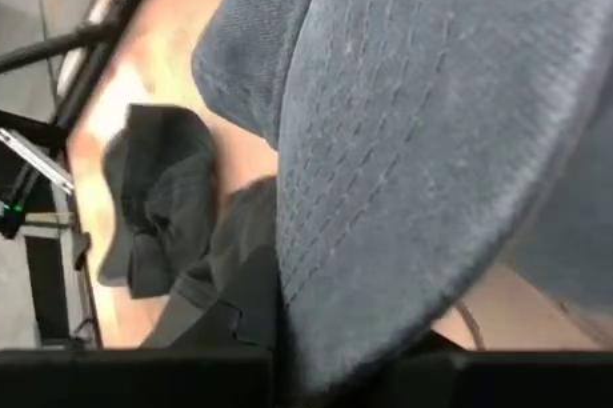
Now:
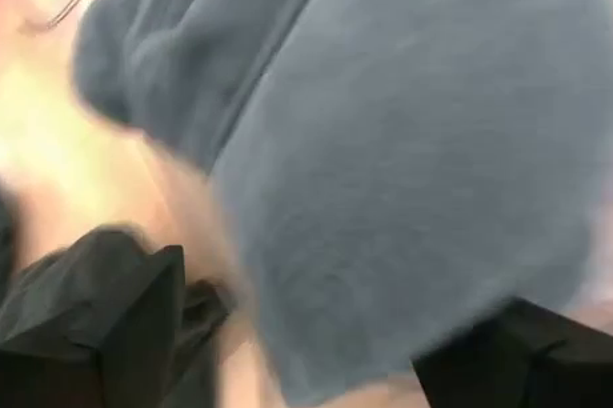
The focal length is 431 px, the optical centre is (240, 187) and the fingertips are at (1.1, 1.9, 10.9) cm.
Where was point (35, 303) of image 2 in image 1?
[254, 225]
